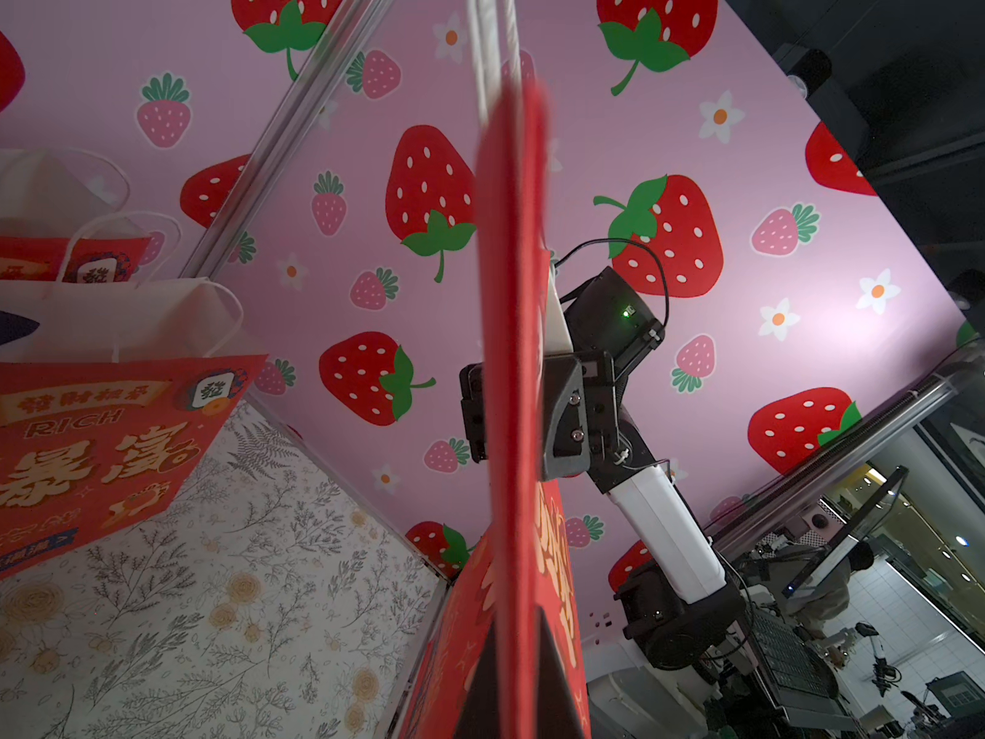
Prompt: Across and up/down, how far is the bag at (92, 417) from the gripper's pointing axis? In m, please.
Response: left by 0.35 metres, then down by 0.08 metres

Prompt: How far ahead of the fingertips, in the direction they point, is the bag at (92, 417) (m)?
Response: 0.22 metres

